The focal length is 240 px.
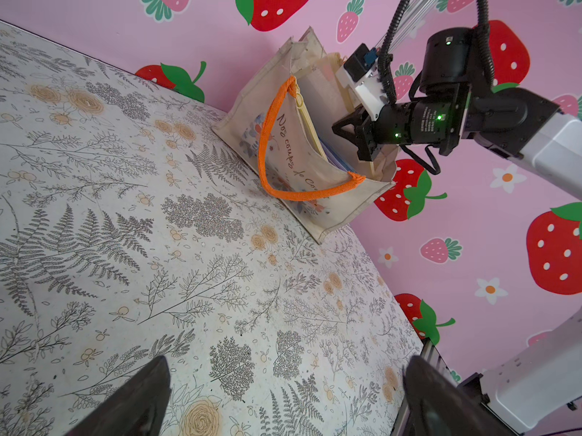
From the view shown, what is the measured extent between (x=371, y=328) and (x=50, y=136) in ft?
1.922

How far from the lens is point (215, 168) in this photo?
0.461 m

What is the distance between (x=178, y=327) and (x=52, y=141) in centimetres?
25.0

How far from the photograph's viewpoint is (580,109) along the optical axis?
1.623ft

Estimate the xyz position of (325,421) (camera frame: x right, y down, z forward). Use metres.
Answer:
(0.044, 0.250, 0.310)

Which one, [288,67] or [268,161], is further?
[268,161]

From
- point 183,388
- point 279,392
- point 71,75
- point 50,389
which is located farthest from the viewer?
point 71,75

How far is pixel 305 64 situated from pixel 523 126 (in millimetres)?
383

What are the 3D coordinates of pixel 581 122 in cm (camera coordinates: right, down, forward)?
(30.7, -9.5, 26.1)

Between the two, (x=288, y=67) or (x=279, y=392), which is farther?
(x=288, y=67)

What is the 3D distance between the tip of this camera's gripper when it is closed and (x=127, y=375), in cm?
20.0

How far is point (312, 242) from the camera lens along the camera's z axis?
536mm

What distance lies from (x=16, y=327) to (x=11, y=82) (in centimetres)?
28.4

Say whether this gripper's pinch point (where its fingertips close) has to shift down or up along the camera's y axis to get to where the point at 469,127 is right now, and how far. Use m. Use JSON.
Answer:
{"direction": "up", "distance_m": 0.160}

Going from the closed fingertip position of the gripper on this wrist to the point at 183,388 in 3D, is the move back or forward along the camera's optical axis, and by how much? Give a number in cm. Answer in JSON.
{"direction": "forward", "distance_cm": 13.7}

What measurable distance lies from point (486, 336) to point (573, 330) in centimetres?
31.7

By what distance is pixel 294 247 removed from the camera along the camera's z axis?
483 mm

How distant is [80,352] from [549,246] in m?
0.814

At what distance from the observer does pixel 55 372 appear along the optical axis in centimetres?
18.4

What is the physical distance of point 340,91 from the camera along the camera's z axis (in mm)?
554

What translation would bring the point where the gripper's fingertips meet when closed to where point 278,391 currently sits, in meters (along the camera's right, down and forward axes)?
(-0.015, 0.145, 0.199)

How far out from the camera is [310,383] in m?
0.329

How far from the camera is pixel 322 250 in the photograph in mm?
547

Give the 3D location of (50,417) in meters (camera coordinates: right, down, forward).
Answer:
(-0.172, 0.134, 0.170)

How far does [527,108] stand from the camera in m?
0.278

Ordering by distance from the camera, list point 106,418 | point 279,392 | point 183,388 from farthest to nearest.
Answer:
point 279,392 > point 183,388 > point 106,418

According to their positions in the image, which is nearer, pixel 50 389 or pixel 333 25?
pixel 50 389
